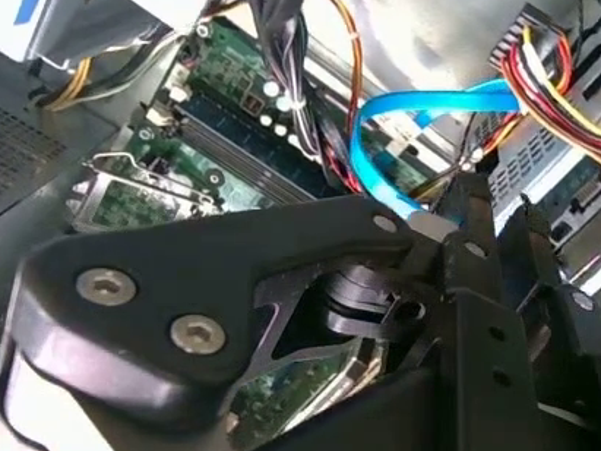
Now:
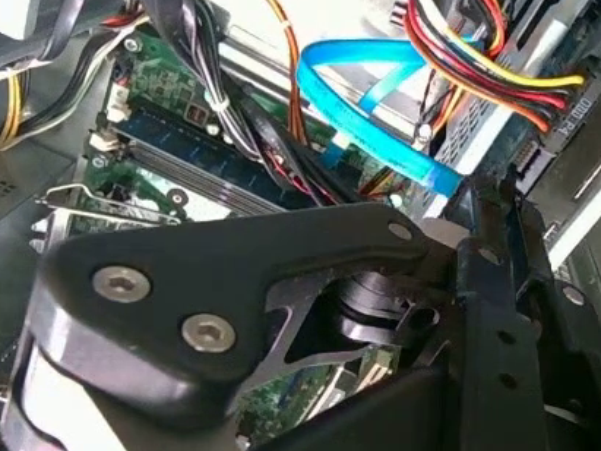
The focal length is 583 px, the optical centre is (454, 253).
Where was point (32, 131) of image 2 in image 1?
[87, 97]
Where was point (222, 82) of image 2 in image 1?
[302, 84]
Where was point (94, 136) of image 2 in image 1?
[151, 111]
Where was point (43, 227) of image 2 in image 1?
[83, 189]
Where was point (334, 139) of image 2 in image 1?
[387, 148]
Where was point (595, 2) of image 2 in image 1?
out of view
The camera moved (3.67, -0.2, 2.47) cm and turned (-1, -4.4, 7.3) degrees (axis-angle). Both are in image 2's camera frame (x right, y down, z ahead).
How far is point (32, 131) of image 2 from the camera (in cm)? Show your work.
Match in image 1: (87, 97)
Lens distortion: too large to triangulate
Depth by eye ≈ 29.5 cm
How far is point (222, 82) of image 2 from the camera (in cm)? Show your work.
Match in image 1: (302, 84)
Lens distortion: small
Corrected for the turn = (302, 84) rotated by (1, 4.4, -7.3) degrees = (328, 94)
Shift in x = 328 − 222 = 106 px
Pixels from centre = 328 − 454 = -126 px
Depth = (focal length × move right − pixels from centre × move ahead) / shift = (583 × 3.67 − (-126) × 2.47) / 106 = (2139.61 − (-311.22)) / 106 = 2450.83 / 106 = 23.1 cm
